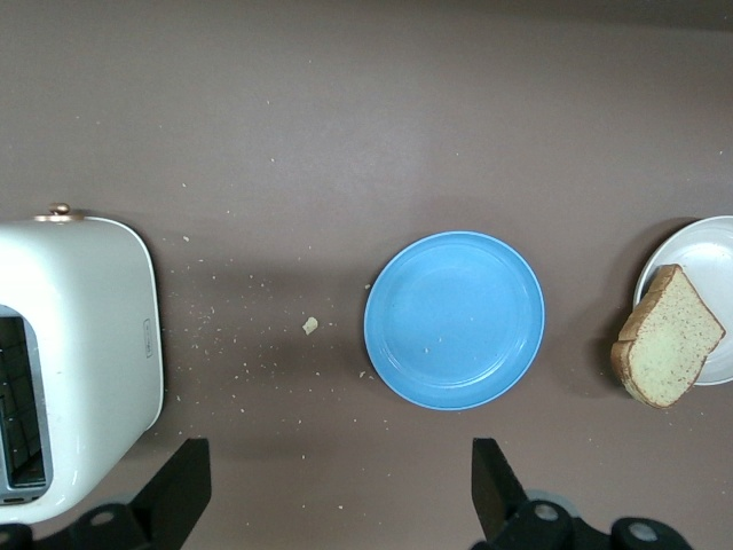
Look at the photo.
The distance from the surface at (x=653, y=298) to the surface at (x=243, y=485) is 19.8 inches.
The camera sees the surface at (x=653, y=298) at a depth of 18.8 inches.
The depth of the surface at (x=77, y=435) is 12.6 inches.
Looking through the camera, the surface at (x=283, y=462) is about 20.0 inches away.
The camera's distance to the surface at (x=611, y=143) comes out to 19.0 inches.
